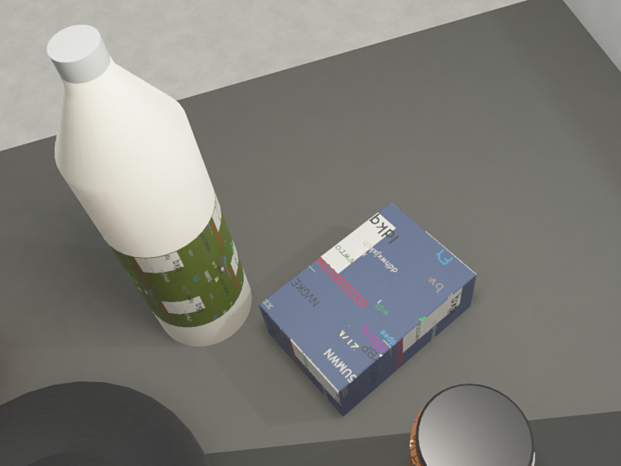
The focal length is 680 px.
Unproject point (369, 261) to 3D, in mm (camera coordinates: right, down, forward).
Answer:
(49, 24, 572)

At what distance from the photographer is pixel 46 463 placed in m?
0.561

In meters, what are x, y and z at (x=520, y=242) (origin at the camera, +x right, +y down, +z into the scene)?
(0.195, 0.009, 0.633)

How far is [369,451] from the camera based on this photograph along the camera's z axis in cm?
54.3

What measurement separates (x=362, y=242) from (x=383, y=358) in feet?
0.339

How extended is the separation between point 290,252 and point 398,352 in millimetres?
159

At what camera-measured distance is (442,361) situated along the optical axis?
0.578m

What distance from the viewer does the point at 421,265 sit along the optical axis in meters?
0.564

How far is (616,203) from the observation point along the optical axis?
0.646m

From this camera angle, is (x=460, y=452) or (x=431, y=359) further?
(x=431, y=359)

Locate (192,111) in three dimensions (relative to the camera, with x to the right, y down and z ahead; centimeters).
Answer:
(-13.4, -13.7, 77.0)

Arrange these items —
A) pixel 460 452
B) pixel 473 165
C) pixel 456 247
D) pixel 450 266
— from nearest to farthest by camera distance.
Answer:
1. pixel 460 452
2. pixel 450 266
3. pixel 456 247
4. pixel 473 165

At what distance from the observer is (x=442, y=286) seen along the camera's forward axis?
551 millimetres

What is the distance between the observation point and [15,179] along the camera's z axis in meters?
0.741

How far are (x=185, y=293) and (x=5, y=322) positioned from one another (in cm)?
22.7

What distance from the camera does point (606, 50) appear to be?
2.469 feet

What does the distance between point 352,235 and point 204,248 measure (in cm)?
14.3

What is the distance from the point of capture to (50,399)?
1.902ft

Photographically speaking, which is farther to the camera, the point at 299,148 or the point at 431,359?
the point at 299,148

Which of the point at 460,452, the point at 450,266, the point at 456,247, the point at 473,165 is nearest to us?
the point at 460,452

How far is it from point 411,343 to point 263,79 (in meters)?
0.378

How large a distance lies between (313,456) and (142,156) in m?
0.282
